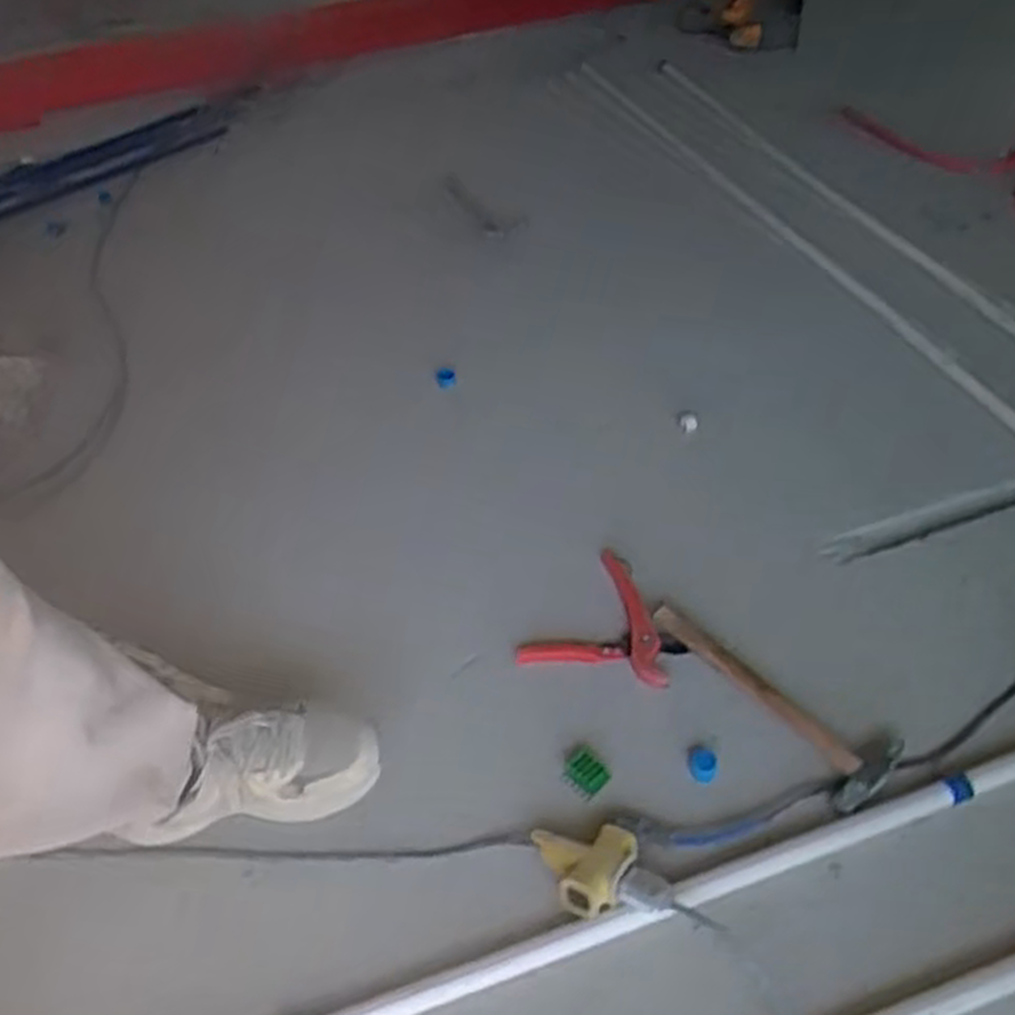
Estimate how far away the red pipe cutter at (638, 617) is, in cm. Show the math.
Edge pixels: (616, 552), (517, 664)
Physical span across the line of sight ≈ 17.7 cm
Span in the image = √((616 − 517)² + (664 − 552)²) = 149 px
Focal length ≈ 990 px
Depth = focal length × physical span ÷ span in the image = 990 × 17.7 ÷ 149 = 117.6 cm
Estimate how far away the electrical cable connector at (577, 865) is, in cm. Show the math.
Edge pixels: (532, 842), (638, 842)
Physical span across the line of sight ≈ 10.1 cm
Span in the image = 638 − 532 = 106 px
Depth = focal length × physical span ÷ span in the image = 990 × 10.1 ÷ 106 = 94.3 cm
